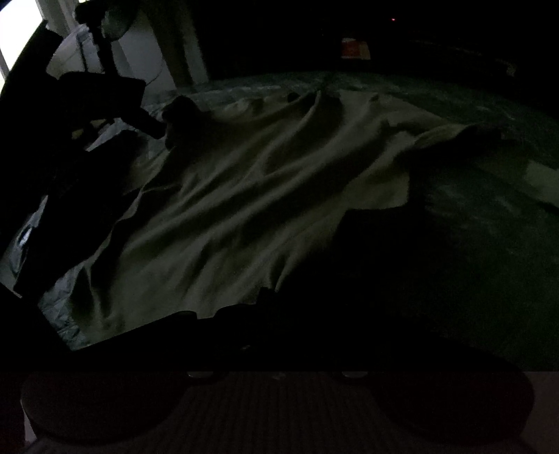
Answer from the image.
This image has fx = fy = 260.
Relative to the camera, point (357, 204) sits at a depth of 9.2 inches.
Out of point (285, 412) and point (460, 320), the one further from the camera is point (460, 320).
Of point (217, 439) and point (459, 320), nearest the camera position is point (217, 439).
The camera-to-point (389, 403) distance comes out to 1.7 inches.
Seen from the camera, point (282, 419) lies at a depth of 1.6 inches.
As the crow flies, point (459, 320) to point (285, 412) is 7.2 inches.
